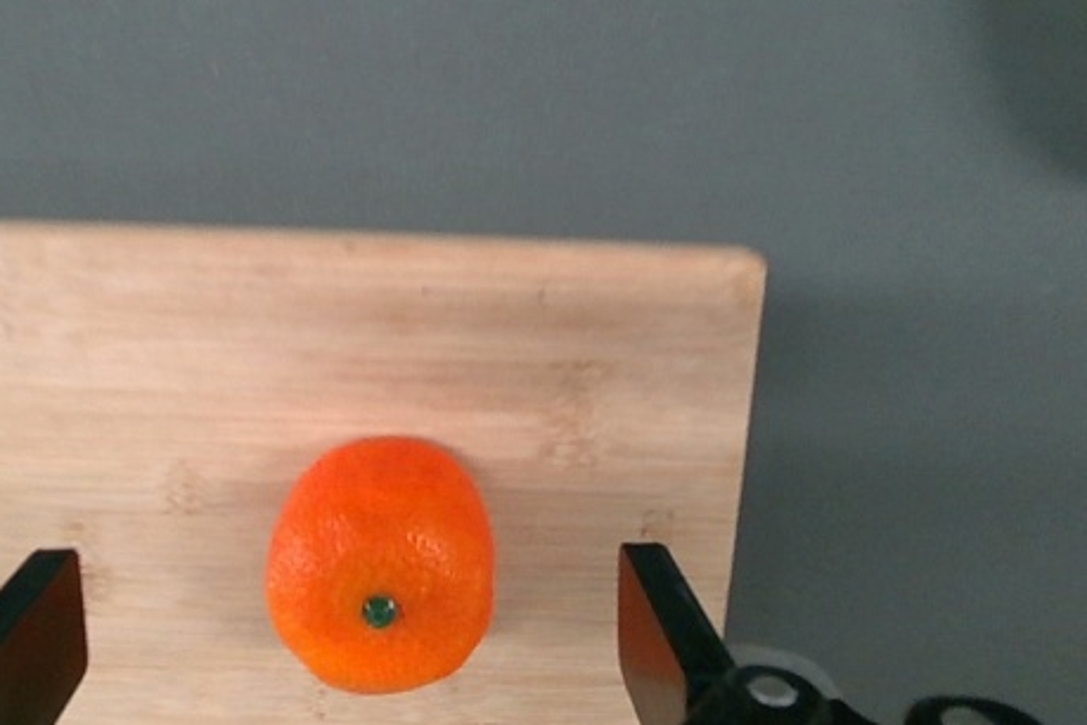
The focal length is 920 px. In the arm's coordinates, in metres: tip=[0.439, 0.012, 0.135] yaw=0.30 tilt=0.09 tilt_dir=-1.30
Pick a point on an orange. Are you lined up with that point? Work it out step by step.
Orange: at (380, 562)
Spot straight below the gripper: (380, 385)
Gap right in the picture: about 0.001 m
Gap up in the picture: about -0.034 m
Picture right, in the arm's axes = (cos(yaw), sin(yaw)) = (cos(0.30), sin(0.30)) = (0.955, 0.296)
Picture up, in the arm's axes = (-sin(yaw), cos(yaw)) = (-0.296, 0.955)
Move = gap right * picture right + gap up * picture up = 0.001 * (0.955, 0.296) + (-0.034) * (-0.296, 0.955) = (0.011, -0.032) m
Goal = tip + move = (0.439, 0.012) + (0.011, -0.032) = (0.450, -0.020) m
Distance to move = sqrt(0.011^2 + (-0.032)^2) = 0.034 m
Lined up (within 0.02 m)? 0.034 >= 0.02, so no
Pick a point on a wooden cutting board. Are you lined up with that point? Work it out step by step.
Wooden cutting board: at (5, 368)
Spot straight below the gripper: (380, 385)
Gap right in the picture: about -0.118 m
Gap up in the picture: about 0.008 m
Picture right, in the arm's axes = (cos(yaw), sin(yaw)) = (cos(0.30), sin(0.30)) = (0.955, 0.296)
Picture up, in the arm's axes = (-sin(yaw), cos(yaw)) = (-0.296, 0.955)
Move = gap right * picture right + gap up * picture up = -0.118 * (0.955, 0.296) + 0.008 * (-0.296, 0.955) = (-0.115, -0.027) m
Goal = tip + move = (0.439, 0.012) + (-0.115, -0.027) = (0.324, -0.015) m
Distance to move = sqrt((-0.115)^2 + (-0.027)^2) = 0.118 m
Lined up (within 0.02 m)? 0.118 >= 0.02, so no
